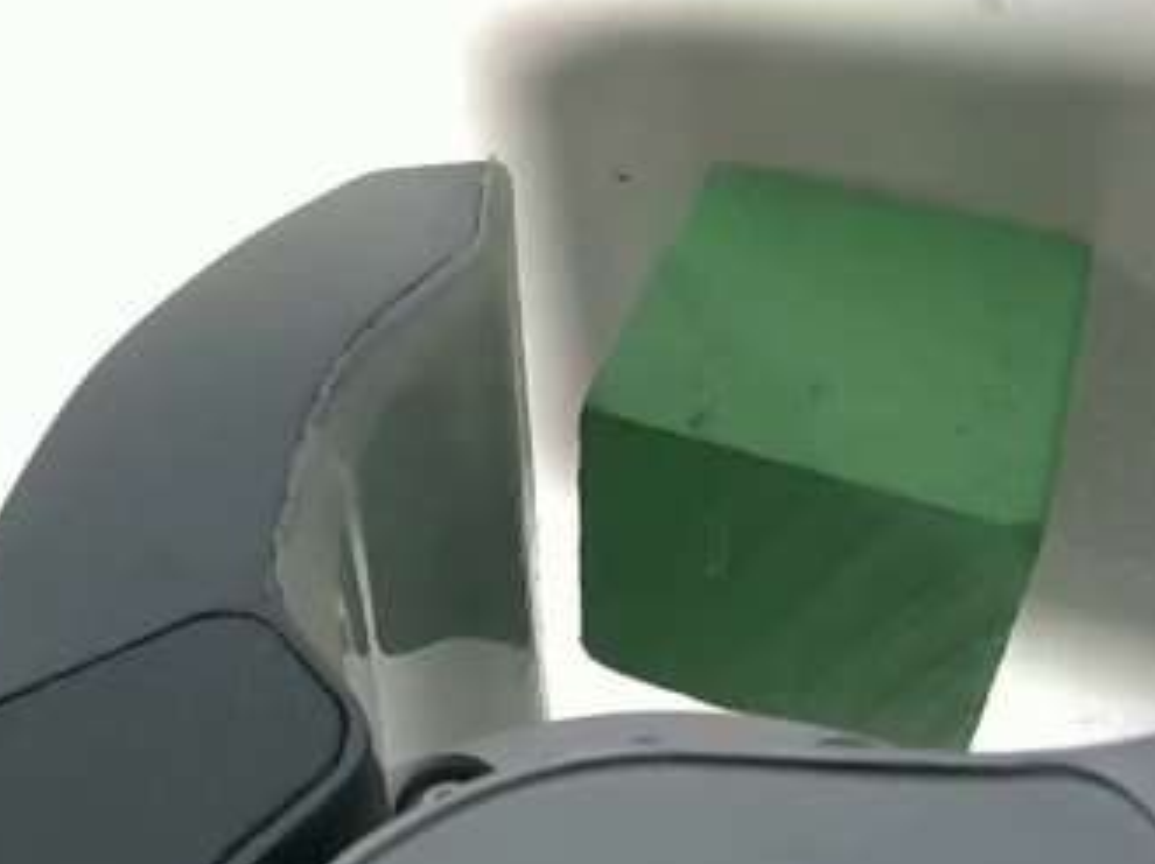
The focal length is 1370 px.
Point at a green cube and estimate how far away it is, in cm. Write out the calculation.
Position in the image: (831, 397)
Endpoints: (584, 405), (1047, 500)
Apparent size = sqrt((1047 - 584)^2 + (500 - 405)^2) = 473 px
True size ≈ 4.0 cm
Distance = focal length * true size / apparent size = 1370 * 4.0 / 473 = 11.6 cm
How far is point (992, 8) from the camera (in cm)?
12.5
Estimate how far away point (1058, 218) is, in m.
0.136
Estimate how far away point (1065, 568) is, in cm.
16.5
